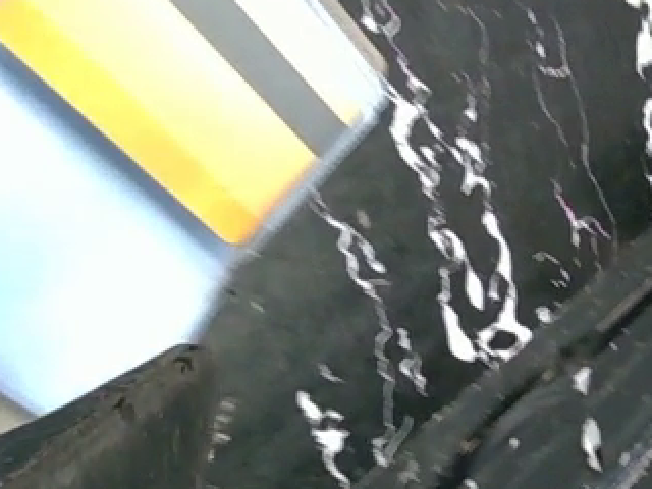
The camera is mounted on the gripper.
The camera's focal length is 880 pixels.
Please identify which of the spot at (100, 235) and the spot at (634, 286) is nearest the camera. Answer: spot at (100, 235)
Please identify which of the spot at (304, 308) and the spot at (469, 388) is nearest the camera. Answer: spot at (304, 308)
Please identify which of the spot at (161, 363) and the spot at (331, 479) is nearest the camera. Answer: spot at (161, 363)
